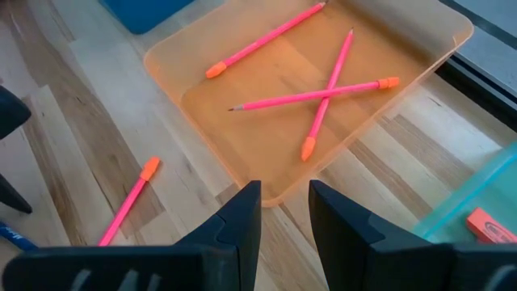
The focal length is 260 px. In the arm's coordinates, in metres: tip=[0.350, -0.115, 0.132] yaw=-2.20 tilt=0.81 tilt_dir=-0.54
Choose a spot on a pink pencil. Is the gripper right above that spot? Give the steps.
Pink pencil: at (151, 165)
Spot straight below the gripper: (289, 234)
Error right in the image ≈ -0.137 m
Error up in the image ≈ 0.066 m
Image right, in the arm's axes = (cos(yaw), sin(yaw)) = (cos(-2.20), sin(-2.20)) = (-0.589, -0.808)
Image up, in the arm's axes = (-sin(yaw), cos(yaw)) = (0.808, -0.589)
Move = error right × image right + error up × image up = -0.137 × (-0.589, -0.808) + 0.066 × (0.808, -0.589) = (0.134, 0.072) m
New position = tip + move = (0.350, -0.115) + (0.134, 0.072) = (0.484, -0.043) m
Length of the move = √(0.134² + 0.072²) = 0.152 m
Lined up (within 0.02 m)? 0.152 ≥ 0.02, so no
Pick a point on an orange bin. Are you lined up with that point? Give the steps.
Orange bin: at (412, 31)
Spot straight below the gripper: (289, 234)
Error right in the image ≈ 0.144 m
Error up in the image ≈ 0.210 m
Image right, in the arm's axes = (cos(yaw), sin(yaw)) = (cos(-2.20), sin(-2.20)) = (-0.589, -0.808)
Image up, in the arm's axes = (-sin(yaw), cos(yaw)) = (0.808, -0.589)
Move = error right × image right + error up × image up = 0.144 × (-0.589, -0.808) + 0.210 × (0.808, -0.589) = (0.085, -0.240) m
New position = tip + move = (0.350, -0.115) + (0.085, -0.240) = (0.435, -0.355) m
Length of the move = √(0.085² + (-0.240)²) = 0.255 m
Lined up (within 0.02 m)? 0.255 ≥ 0.02, so no
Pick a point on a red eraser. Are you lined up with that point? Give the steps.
Red eraser: at (489, 230)
Spot straight below the gripper: (289, 234)
Error right in the image ≈ 0.164 m
Error up in the image ≈ 0.001 m
Image right, in the arm's axes = (cos(yaw), sin(yaw)) = (cos(-2.20), sin(-2.20)) = (-0.589, -0.808)
Image up, in the arm's axes = (-sin(yaw), cos(yaw)) = (0.808, -0.589)
Move = error right × image right + error up × image up = 0.164 × (-0.589, -0.808) + 0.001 × (0.808, -0.589) = (-0.096, -0.133) m
New position = tip + move = (0.350, -0.115) + (-0.096, -0.133) = (0.254, -0.248) m
Length of the move = √((-0.096)² + (-0.133)²) = 0.164 m
Lined up (within 0.02 m)? 0.164 ≥ 0.02, so no
